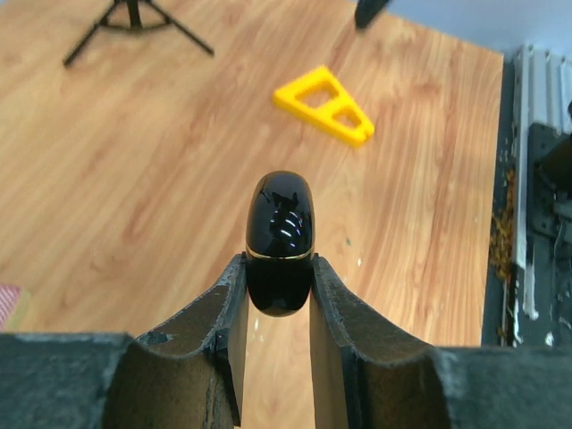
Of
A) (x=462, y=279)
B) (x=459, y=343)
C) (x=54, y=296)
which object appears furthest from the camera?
(x=462, y=279)

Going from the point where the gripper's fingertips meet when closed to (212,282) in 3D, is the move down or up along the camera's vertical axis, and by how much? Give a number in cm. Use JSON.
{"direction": "down", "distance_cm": 4.7}

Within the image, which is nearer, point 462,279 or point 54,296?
point 54,296

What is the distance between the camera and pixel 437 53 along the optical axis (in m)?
0.63

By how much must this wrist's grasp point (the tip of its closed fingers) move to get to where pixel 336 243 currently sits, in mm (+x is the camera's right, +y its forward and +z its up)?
(55, 262, -12)

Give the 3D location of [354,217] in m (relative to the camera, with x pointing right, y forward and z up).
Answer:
(0.076, 0.433, -0.004)

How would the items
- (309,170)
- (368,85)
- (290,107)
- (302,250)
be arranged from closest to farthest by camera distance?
(302,250), (309,170), (290,107), (368,85)

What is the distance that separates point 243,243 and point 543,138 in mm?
454

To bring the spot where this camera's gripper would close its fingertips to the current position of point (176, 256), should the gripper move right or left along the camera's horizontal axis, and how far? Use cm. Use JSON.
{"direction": "left", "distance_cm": 10.5}

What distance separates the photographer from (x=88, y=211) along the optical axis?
1.266 ft

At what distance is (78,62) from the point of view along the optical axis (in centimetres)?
49.0

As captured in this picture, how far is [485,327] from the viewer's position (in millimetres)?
399

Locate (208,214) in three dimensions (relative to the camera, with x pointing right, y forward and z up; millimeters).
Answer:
(-81, 406, -1)

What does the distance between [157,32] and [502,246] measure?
53.8 centimetres

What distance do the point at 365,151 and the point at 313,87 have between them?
0.12 m

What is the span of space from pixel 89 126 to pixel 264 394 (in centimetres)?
34.7

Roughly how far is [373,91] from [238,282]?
49.7 centimetres

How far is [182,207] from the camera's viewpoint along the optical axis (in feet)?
1.33

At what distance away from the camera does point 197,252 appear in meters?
0.38

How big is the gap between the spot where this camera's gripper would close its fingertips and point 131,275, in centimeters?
25.7

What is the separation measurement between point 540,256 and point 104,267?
1.555ft

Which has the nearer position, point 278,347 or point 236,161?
point 278,347

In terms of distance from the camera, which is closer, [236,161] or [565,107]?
[236,161]

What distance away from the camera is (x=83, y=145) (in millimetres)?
426

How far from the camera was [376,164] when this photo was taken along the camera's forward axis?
47.9 cm

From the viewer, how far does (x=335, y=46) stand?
1.939 ft

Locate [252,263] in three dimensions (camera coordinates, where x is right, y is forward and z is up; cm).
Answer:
(-1.0, 11.9, -1.5)
